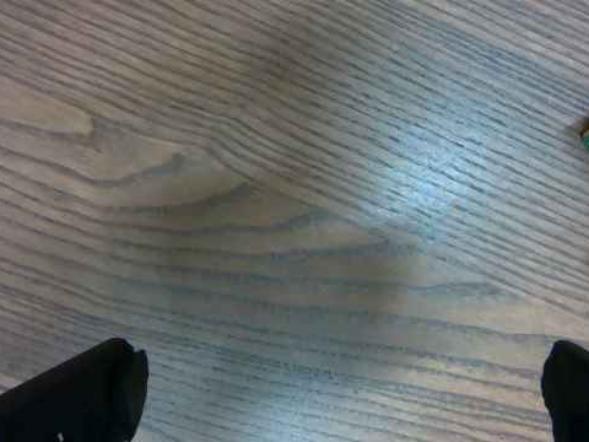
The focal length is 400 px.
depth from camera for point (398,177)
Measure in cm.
about 16.4 centimetres

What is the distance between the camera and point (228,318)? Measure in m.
about 0.178 metres

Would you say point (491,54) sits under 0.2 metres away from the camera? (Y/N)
Y

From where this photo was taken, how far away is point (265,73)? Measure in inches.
about 6.4 inches

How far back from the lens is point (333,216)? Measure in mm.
about 168 millimetres

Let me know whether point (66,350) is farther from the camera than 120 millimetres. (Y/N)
Y

